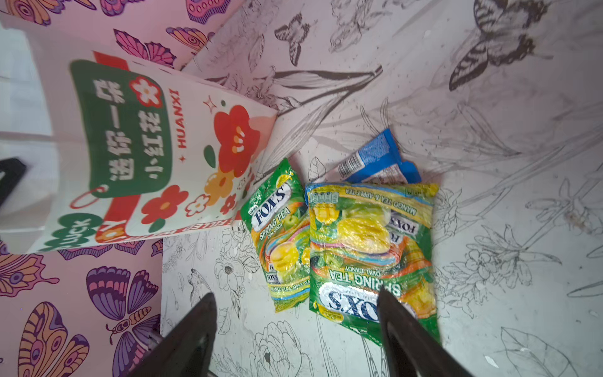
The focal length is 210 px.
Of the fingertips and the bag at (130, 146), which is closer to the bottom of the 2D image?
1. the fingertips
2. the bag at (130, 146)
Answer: 1.
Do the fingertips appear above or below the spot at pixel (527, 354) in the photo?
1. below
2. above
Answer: 2.
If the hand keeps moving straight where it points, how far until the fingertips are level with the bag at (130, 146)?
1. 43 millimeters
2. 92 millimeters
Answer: 2.
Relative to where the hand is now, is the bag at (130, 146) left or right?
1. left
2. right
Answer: 1.
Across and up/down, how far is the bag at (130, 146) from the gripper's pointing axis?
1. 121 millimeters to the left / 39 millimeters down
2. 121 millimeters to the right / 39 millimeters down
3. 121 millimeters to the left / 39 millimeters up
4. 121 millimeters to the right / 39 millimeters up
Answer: 3.
